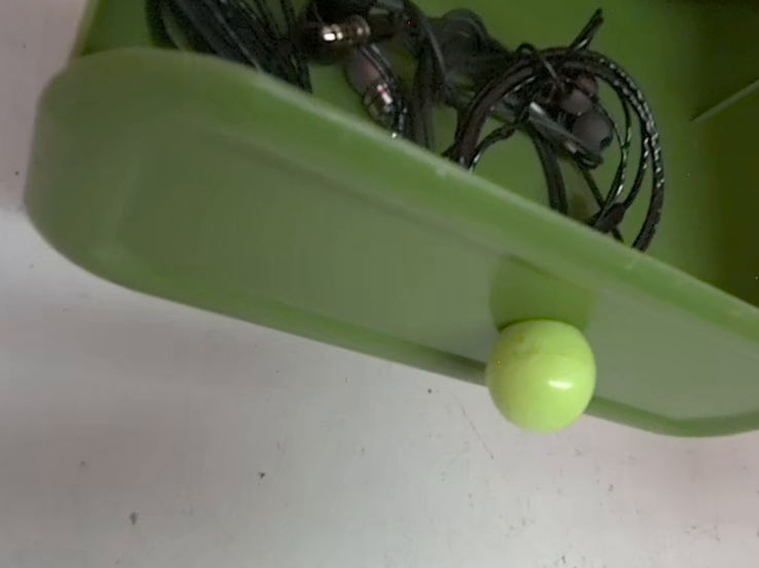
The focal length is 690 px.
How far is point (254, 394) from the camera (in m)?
0.211
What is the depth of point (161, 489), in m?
0.185
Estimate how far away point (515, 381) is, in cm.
14.2
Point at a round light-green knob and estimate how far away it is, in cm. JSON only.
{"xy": [540, 377], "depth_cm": 14.1}
